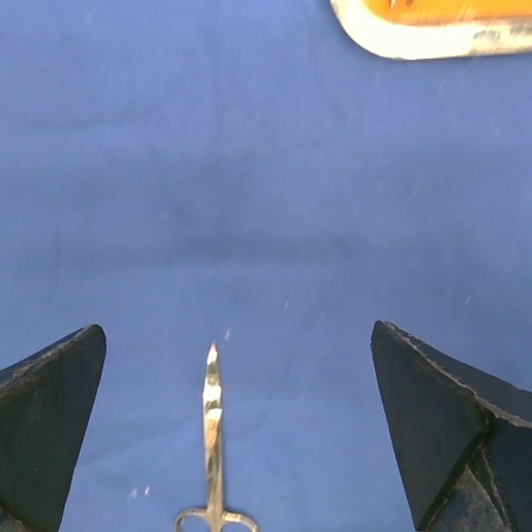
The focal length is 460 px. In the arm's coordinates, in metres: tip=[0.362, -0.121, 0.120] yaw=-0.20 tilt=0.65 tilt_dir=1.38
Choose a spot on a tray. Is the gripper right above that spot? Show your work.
Tray: at (432, 45)
Where the gripper would land: (247, 262)
Error right in the picture ≈ 0.089 m
Error up in the picture ≈ 0.110 m
Picture right, in the arm's axes = (cos(yaw), sin(yaw)) = (cos(-0.20), sin(-0.20)) = (0.980, -0.199)
Picture up, in the arm's axes = (-sin(yaw), cos(yaw)) = (0.199, 0.980)
Move = error right · picture right + error up · picture up = 0.089 · (0.980, -0.199) + 0.110 · (0.199, 0.980) = (0.109, 0.090) m
Target = tip + move = (0.362, -0.121) + (0.109, 0.090) = (0.471, -0.031) m
Length of the move = √(0.109² + 0.090²) = 0.141 m
Lined up (within 0.02 m)? 0.141 ≥ 0.02, so no
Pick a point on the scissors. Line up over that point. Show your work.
Scissors: at (213, 427)
Where the gripper would land: (247, 262)
Error right in the picture ≈ -0.020 m
Error up in the picture ≈ -0.100 m
Picture right, in the arm's axes = (cos(yaw), sin(yaw)) = (cos(-0.20), sin(-0.20)) = (0.980, -0.199)
Picture up, in the arm's axes = (-sin(yaw), cos(yaw)) = (0.199, 0.980)
Move = error right · picture right + error up · picture up = -0.020 · (0.980, -0.199) + (-0.100) · (0.199, 0.980) = (-0.040, -0.094) m
Target = tip + move = (0.362, -0.121) + (-0.040, -0.094) = (0.322, -0.215) m
Length of the move = √((-0.040)² + (-0.094)²) = 0.102 m
Lined up to begin with (within 0.02 m)? 0.102 ≥ 0.02, so no
